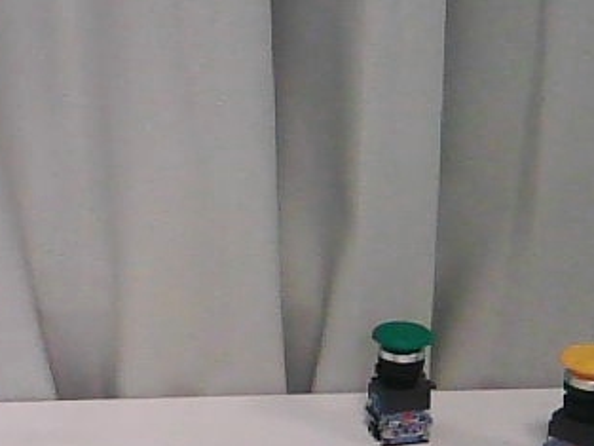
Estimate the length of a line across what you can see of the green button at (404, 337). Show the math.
Real span ≈ 3.8 cm
Edges: (372, 337), (433, 337)
Apparent span = 433 - 372 = 61 px
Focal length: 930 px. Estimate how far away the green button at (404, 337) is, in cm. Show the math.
Depth = focal length × real span / apparent span = 930 × 3.8 / 61 = 57.9 cm
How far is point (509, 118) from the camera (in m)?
0.613
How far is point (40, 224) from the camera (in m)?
0.655
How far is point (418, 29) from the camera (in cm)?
57.9
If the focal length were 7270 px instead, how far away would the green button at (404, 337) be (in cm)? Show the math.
Depth = focal length × real span / apparent span = 7270 × 3.8 / 61 = 452.9 cm
